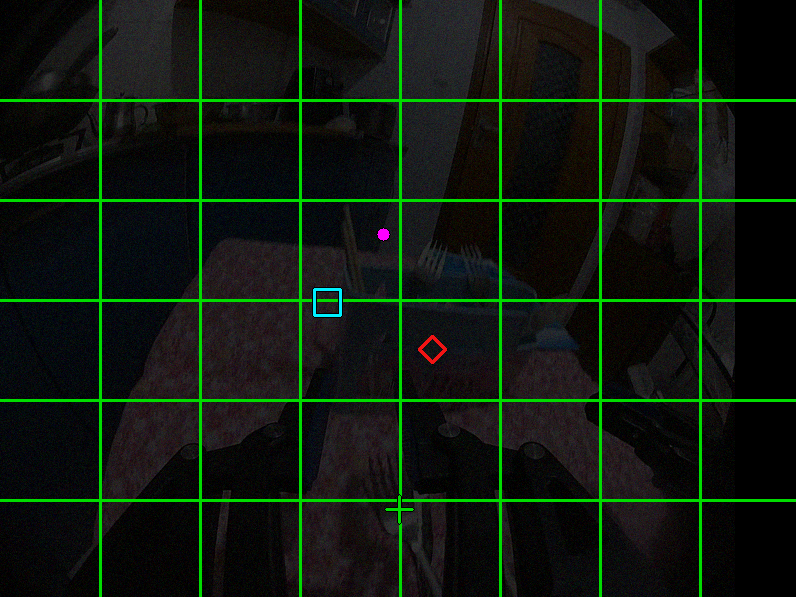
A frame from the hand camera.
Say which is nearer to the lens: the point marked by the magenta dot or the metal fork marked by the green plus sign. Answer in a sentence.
Comparing the point marked by the magenta dot with the metal fork marked by the green plus sign, the nearer to the camera is the metal fork marked by the green plus sign.
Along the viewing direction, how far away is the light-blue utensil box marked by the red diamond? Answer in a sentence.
The light-blue utensil box marked by the red diamond sits 202 mm from the camera.
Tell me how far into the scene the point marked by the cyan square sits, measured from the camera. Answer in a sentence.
The point marked by the cyan square is at a depth of 360 mm.
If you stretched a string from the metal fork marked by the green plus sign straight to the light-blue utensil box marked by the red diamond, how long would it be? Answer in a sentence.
The vector from the metal fork marked by the green plus sign to the light-blue utensil box marked by the red diamond has a length of 121 mm.
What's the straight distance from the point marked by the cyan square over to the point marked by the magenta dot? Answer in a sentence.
Measured point to point, the point marked by the cyan square and the point marked by the magenta dot are 1359 mm apart.
